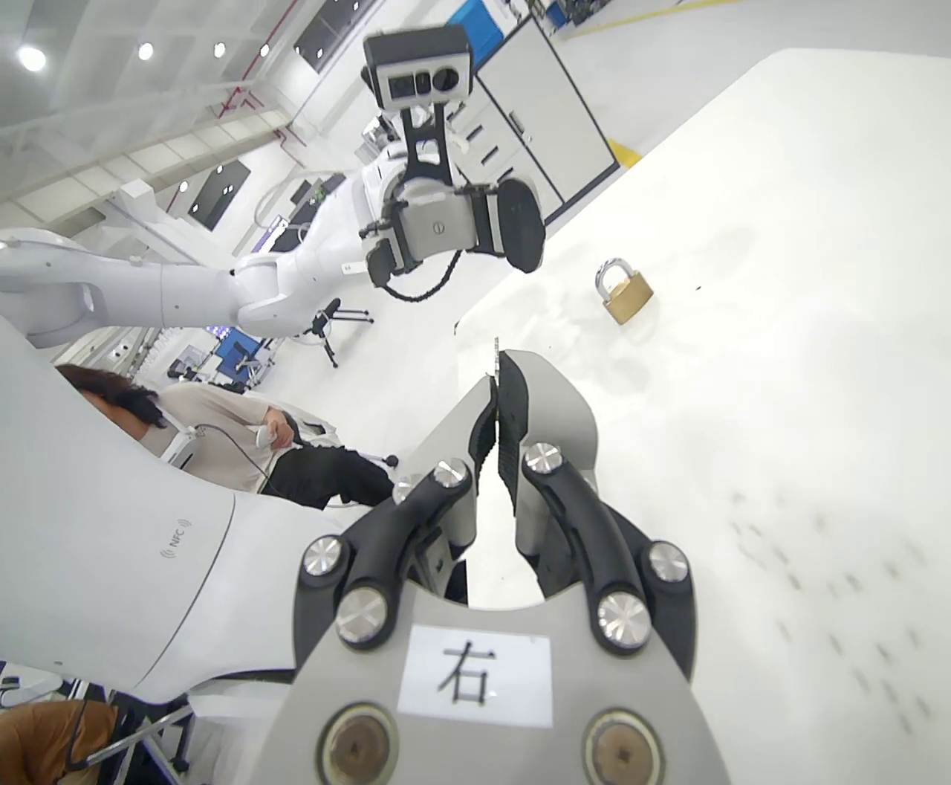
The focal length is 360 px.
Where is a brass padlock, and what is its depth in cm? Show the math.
Pixel: (632, 293)
Endpoints: (603, 301), (639, 274)
Span in the image = √((639 − 603)² + (301 − 274)²) = 45 px
Real span ≈ 4.1 cm
Depth = focal length × real span / span in the image = 360 × 4.1 / 45 = 32.8 cm
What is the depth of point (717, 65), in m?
1.992
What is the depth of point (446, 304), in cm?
275.8
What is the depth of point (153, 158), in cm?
374.4
